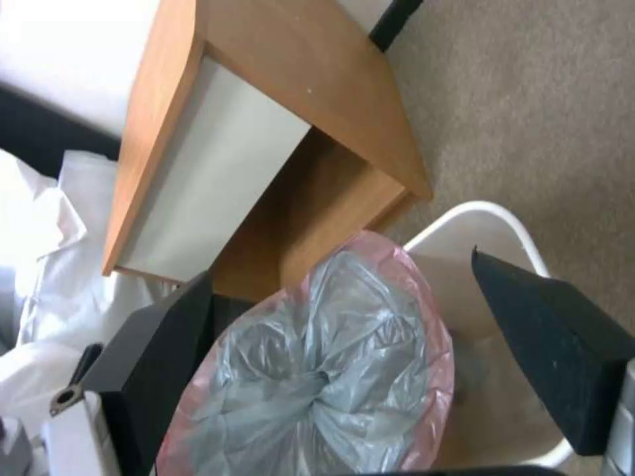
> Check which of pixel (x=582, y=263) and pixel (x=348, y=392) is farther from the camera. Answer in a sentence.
In this photo, of pixel (x=582, y=263) and pixel (x=348, y=392), the more distant one is pixel (x=582, y=263).
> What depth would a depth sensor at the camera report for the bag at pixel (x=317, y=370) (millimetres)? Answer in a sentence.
The picture puts the bag at pixel (x=317, y=370) at a depth of 302 millimeters.
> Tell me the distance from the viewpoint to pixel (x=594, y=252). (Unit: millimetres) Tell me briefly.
In camera coordinates, pixel (x=594, y=252) has a depth of 415 millimeters.
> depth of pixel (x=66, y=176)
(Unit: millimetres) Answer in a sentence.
From where the picture was taken, pixel (x=66, y=176) is about 661 millimeters away.
